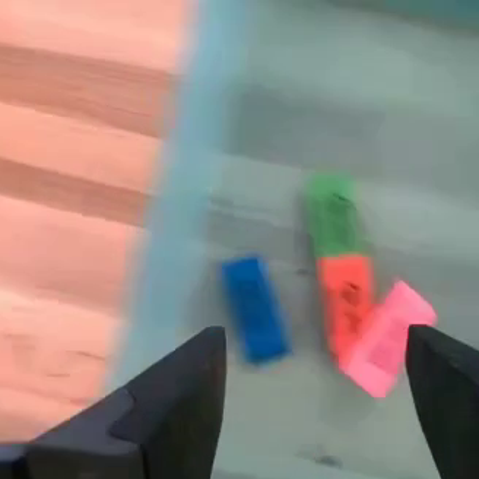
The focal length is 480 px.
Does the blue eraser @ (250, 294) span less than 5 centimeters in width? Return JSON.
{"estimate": true}
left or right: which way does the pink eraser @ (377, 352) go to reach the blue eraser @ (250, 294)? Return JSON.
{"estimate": "left"}
